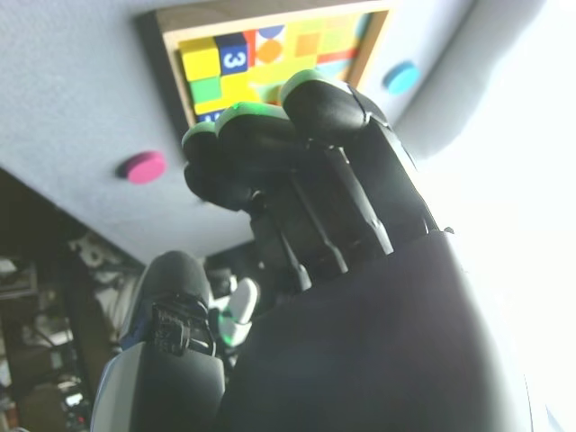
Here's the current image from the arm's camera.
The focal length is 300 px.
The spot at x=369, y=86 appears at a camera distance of 41.7 cm.
